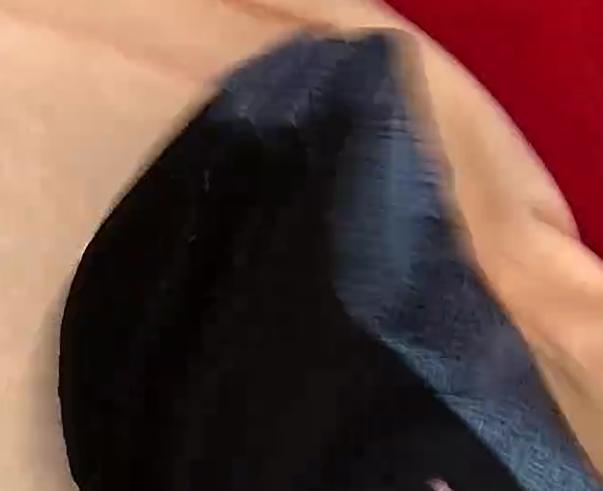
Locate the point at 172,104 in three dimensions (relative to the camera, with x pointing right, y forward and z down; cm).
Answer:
(-4.3, 19.6, -5.1)

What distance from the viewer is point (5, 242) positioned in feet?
0.63

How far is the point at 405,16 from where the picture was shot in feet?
0.61

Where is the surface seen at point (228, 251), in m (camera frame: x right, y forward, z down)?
(-0.021, 0.167, 0.002)

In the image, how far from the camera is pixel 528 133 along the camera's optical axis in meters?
0.18

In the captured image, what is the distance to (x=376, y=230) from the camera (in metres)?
0.17

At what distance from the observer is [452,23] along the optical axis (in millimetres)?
171

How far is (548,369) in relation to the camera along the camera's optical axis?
18.3 cm

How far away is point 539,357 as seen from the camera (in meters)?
0.18

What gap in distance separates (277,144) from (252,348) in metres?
0.06

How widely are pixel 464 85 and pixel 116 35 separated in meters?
0.13

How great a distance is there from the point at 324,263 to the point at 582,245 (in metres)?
0.10

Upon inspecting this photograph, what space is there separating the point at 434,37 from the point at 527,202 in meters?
0.06

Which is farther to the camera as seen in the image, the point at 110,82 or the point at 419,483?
the point at 110,82

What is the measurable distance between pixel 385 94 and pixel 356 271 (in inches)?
2.24

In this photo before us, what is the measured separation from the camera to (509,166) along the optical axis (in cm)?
18.9

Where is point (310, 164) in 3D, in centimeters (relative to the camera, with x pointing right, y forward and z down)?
(0.3, 17.3, -2.5)

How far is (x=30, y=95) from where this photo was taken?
203 millimetres

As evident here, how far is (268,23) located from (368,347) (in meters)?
0.12

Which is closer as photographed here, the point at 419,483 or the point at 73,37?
the point at 419,483
